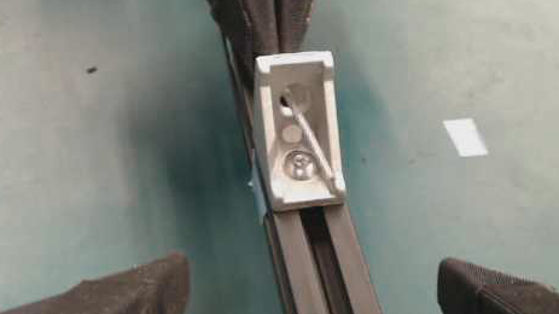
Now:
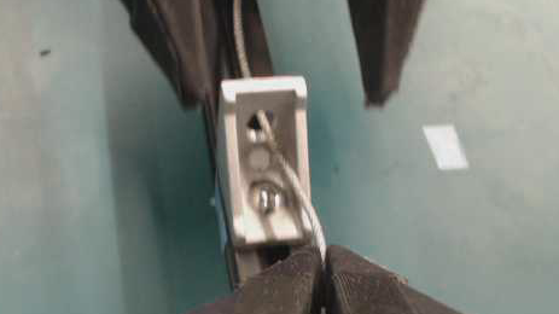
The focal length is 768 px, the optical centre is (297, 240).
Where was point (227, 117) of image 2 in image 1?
[263, 89]
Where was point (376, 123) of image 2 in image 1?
[400, 119]
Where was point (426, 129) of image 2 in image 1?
[447, 123]
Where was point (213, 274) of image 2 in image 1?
[253, 254]
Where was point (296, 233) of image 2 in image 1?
[329, 195]
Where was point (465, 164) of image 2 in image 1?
[485, 152]
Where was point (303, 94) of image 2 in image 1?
[330, 66]
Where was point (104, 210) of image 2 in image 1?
[150, 202]
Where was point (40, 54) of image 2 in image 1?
[88, 72]
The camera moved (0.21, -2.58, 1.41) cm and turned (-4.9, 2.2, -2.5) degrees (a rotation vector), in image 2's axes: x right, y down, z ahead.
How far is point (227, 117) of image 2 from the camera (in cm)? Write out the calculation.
Match in image 1: (263, 89)
Lens distortion: small
Corrected for the turn = (263, 89) rotated by (4.9, -2.2, 2.5) degrees = (241, 17)
Shift in y = 17 − 117 = -100 px
Pixels from centre = 17 − 240 = -223 px
Depth = (focal length × move down − pixels from centre × move ahead) / shift = (768 × (-2.58) − (-223) × 1.41) / (-100) = (-1981.44 − (-314.43)) / (-100) = -1667.01 / (-100) = 16.7 cm
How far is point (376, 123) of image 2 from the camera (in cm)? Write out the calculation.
Match in image 1: (400, 119)
Lens distortion: small
Corrected for the turn = (400, 119) rotated by (4.9, -2.2, 2.5) degrees = (378, 55)
Shift in y = 55 − 123 = -68 px
Pixels from centre = 55 − 240 = -185 px
Depth = (focal length × move down − pixels from centre × move ahead) / shift = (768 × (-2.58) − (-185) × 1.41) / (-68) = (-1981.44 − (-260.85)) / (-68) = -1720.59 / (-68) = 25.3 cm
